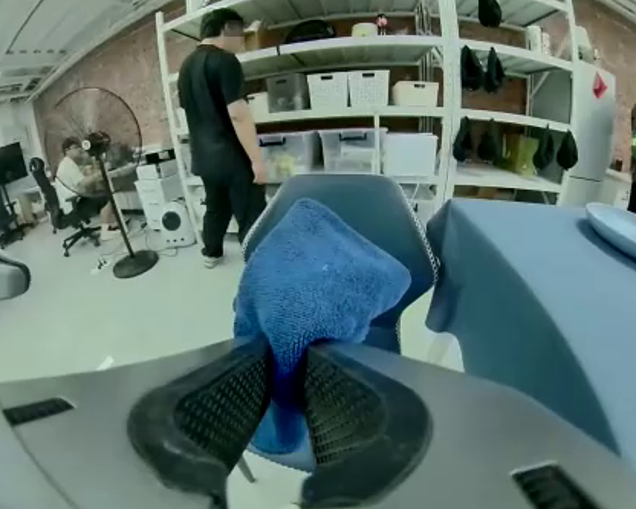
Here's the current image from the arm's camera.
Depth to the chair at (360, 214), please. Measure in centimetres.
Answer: It's about 51.8 centimetres away.
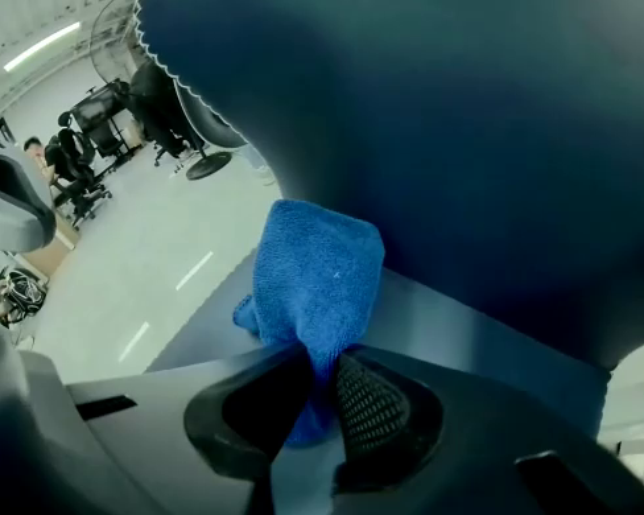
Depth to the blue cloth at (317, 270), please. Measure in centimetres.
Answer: It's about 11.4 centimetres away.
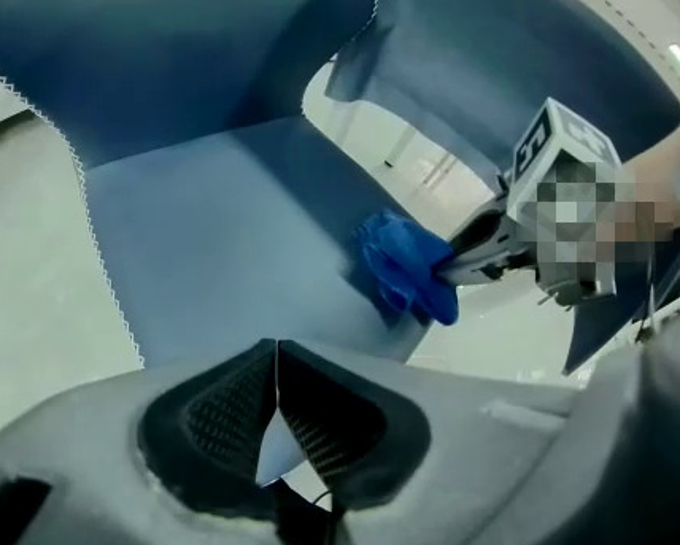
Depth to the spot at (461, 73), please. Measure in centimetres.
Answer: It's about 28.0 centimetres away.
